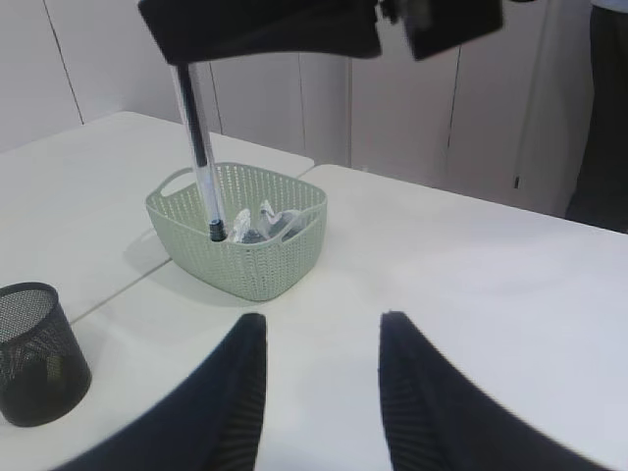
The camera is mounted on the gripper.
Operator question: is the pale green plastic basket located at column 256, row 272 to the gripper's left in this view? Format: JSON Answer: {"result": true}
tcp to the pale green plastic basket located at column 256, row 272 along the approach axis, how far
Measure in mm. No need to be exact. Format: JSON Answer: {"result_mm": 371}
